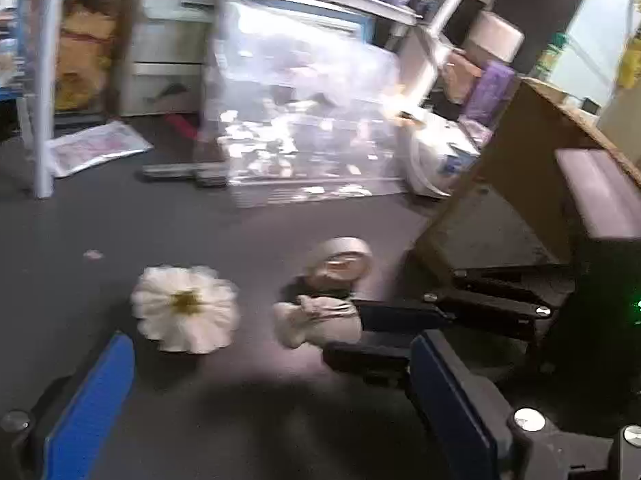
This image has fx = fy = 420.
The real-world width of the flower is close to 0.058 metres.
Of the flower and the cardboard box at x=503, y=214, the one with the larger depth is the cardboard box.
